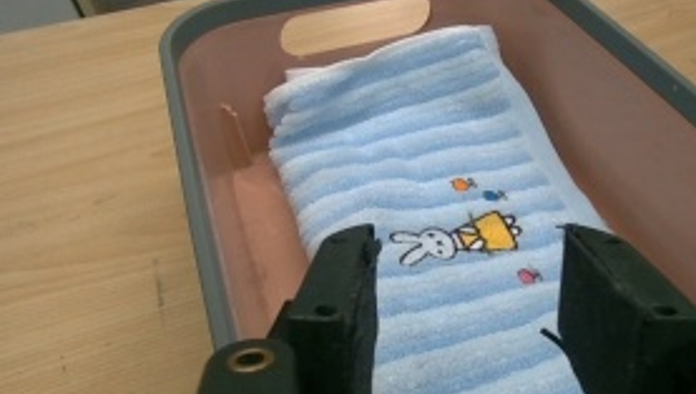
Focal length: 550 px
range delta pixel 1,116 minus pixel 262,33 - 3 inches
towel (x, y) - 451,264
